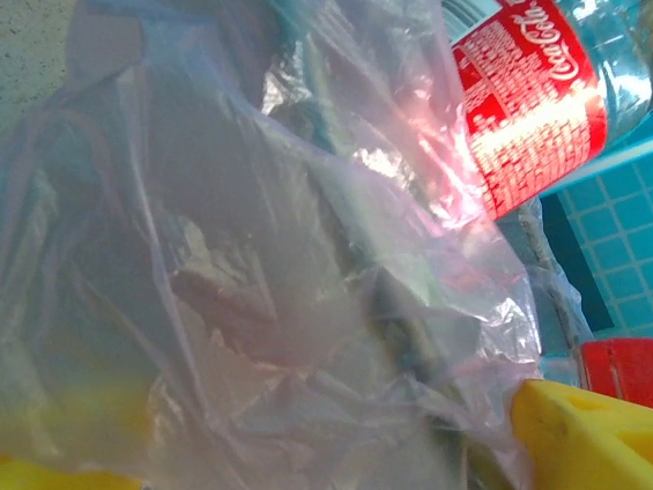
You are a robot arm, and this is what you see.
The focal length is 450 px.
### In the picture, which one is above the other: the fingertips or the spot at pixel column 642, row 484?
the fingertips

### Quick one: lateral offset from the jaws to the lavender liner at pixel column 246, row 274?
13 mm left

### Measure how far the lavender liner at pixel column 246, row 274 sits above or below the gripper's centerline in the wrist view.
36 mm up

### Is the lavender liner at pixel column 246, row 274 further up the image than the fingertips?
yes

